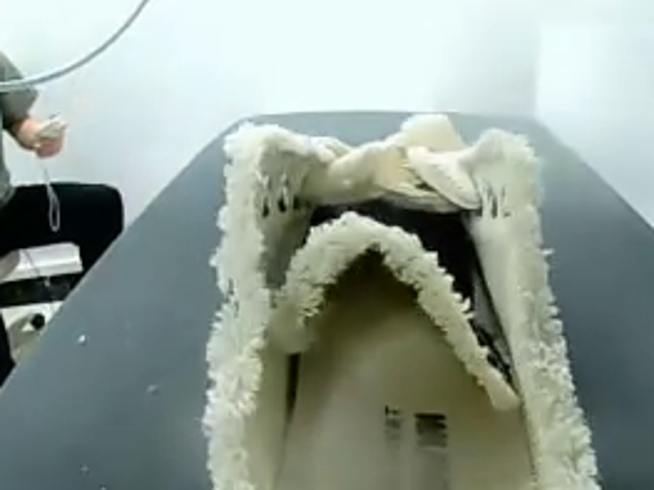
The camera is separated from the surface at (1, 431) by 0.186 metres.
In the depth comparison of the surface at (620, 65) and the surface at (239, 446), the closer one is the surface at (239, 446).
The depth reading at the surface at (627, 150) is 0.373 metres.
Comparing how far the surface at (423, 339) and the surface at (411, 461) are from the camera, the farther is the surface at (423, 339).
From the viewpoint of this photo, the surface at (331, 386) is 0.141 metres away.
